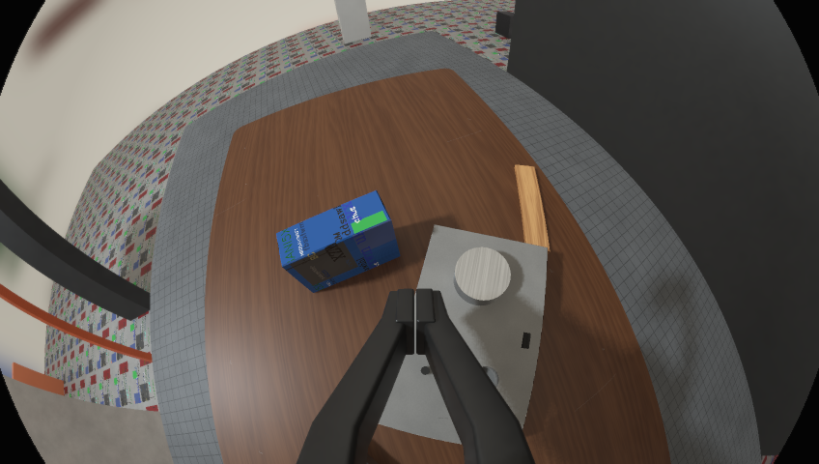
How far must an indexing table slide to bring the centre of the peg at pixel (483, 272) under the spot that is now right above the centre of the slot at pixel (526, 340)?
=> 4.9 cm
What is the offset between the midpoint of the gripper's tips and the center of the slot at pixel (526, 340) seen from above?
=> 6.7 cm
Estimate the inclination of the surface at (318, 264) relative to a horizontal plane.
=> 90°
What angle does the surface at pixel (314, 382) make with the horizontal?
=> 0°
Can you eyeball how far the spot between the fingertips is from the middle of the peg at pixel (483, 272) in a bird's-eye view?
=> 4.8 cm
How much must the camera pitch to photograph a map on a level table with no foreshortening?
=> 31°
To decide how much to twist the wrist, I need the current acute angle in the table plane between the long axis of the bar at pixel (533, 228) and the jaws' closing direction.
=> 83°
